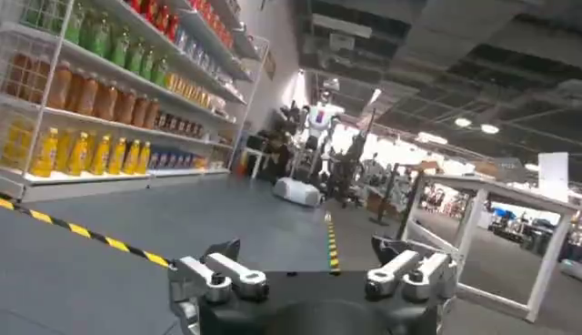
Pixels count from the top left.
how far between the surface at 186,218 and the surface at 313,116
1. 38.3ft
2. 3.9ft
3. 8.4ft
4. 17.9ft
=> 3
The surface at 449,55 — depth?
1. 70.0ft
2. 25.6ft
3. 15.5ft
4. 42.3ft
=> 3
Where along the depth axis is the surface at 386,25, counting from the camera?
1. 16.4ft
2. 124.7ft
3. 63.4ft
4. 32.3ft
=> 1
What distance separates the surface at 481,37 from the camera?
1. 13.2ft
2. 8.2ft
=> 1
